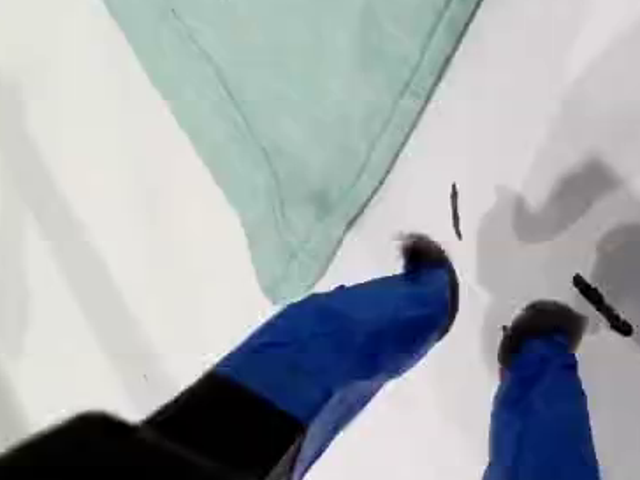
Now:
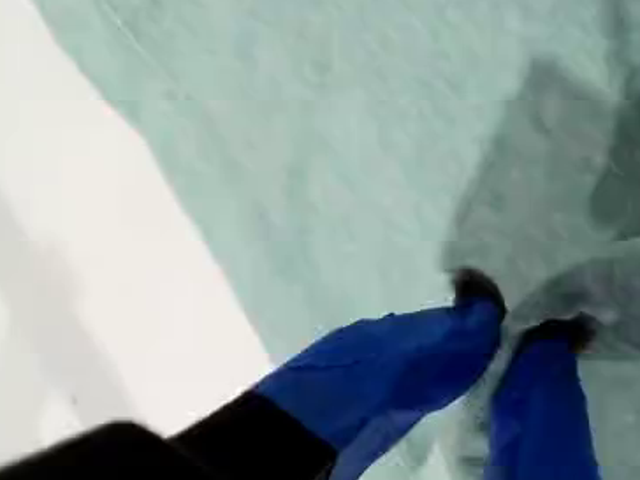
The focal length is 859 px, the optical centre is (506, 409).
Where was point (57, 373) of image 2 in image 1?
[3, 209]
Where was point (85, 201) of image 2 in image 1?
out of view
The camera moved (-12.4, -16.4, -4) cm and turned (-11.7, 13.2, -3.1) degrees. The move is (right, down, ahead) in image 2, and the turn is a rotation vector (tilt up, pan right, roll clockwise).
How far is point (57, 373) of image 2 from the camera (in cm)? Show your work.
In image 1: (3, 209)
Lens distortion: too large to triangulate
Depth by eye ≈ 34.6 cm
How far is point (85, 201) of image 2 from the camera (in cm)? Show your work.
In image 1: out of view, so can't triangulate
Depth by eye ≈ 29.7 cm
